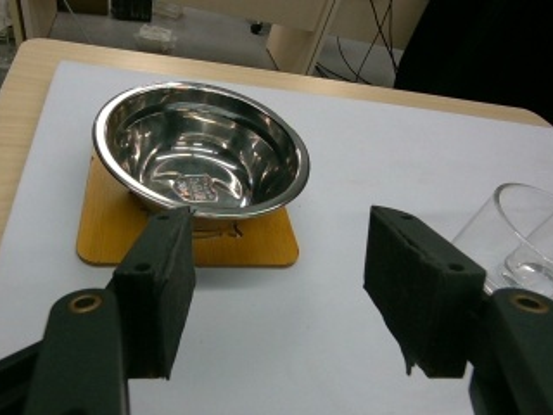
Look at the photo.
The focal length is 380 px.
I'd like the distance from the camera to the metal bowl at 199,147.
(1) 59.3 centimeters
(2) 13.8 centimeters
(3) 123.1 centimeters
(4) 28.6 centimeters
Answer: 4
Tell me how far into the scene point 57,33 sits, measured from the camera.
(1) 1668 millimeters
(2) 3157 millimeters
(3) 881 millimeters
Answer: 1
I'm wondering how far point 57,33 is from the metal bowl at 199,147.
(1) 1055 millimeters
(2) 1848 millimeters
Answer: 2
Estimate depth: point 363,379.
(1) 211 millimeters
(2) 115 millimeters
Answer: 1
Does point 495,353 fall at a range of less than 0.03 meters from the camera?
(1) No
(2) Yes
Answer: 1
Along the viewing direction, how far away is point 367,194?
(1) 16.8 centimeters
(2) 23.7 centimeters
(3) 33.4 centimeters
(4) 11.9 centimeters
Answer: 3
